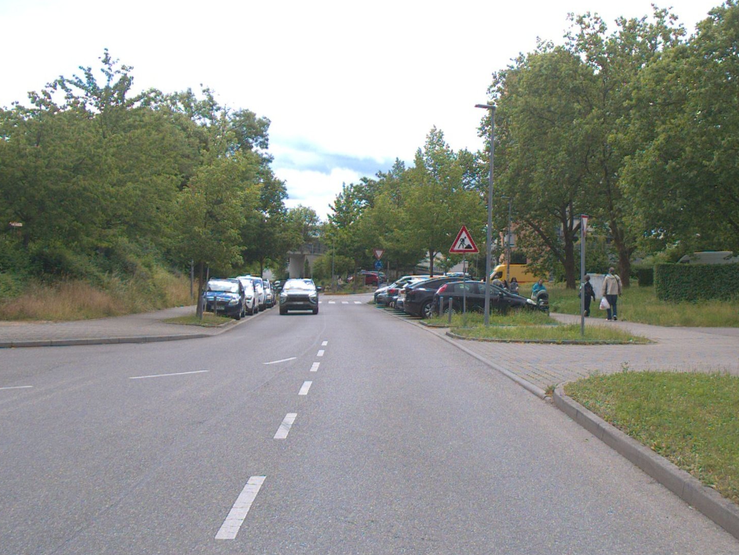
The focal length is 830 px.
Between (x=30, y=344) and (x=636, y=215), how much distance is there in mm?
27855

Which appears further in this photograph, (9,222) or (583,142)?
(583,142)

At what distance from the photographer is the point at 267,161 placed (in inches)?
2682

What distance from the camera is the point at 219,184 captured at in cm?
2728

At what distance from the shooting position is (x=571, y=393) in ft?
31.9

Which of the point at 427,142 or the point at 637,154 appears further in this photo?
the point at 427,142

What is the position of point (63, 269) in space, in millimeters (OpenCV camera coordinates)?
(-10305, -275, 28576)

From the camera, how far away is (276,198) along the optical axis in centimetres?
5928

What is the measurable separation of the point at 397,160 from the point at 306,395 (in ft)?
167

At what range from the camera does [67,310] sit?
2440 centimetres

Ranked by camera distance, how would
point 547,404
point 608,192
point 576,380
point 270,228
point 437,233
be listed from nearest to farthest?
point 547,404
point 576,380
point 437,233
point 608,192
point 270,228

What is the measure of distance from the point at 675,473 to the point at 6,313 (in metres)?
20.2

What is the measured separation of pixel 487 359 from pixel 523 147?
3926 cm

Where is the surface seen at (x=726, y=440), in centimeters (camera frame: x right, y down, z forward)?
(300, 131, 679)

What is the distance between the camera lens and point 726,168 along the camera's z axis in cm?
3081

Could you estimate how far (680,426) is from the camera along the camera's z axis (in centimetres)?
752

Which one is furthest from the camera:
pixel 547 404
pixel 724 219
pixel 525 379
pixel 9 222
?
pixel 724 219

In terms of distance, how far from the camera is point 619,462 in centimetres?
673

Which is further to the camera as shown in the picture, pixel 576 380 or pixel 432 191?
pixel 432 191

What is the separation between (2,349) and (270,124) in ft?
179

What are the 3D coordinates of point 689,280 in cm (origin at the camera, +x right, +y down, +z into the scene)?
(1326, 11, 3351)

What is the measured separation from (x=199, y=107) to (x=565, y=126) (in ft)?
105

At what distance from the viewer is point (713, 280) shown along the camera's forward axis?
32.0 meters
